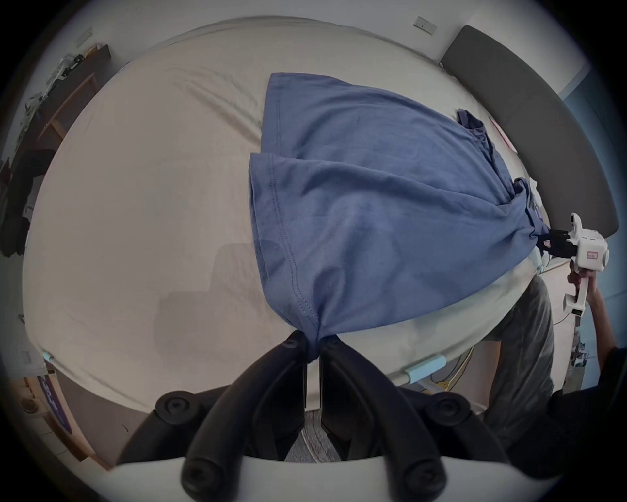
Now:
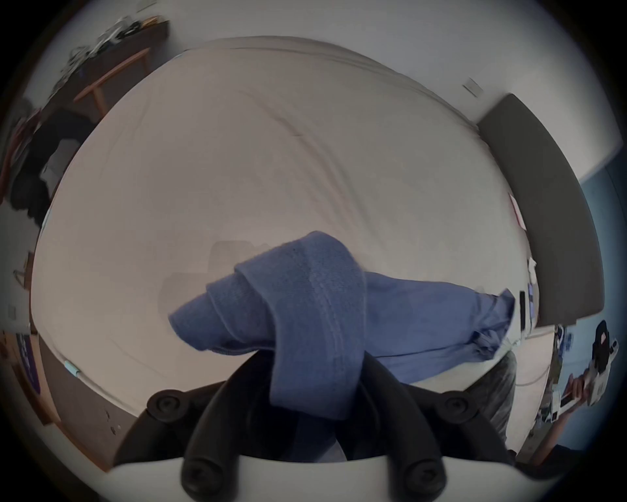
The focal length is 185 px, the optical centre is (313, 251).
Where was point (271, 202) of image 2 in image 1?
[179, 125]
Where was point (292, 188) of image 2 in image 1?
[202, 108]
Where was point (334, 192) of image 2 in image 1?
[248, 98]
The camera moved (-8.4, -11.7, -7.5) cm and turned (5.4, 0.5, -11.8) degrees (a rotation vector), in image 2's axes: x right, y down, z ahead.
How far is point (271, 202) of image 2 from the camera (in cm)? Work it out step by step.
Same point in image 1: (179, 125)
Lens distortion: too large to triangulate
Depth by eye ≈ 25.7 cm
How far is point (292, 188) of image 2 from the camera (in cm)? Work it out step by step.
Same point in image 1: (202, 108)
Lens distortion: too large to triangulate
Depth by eye ≈ 27.2 cm
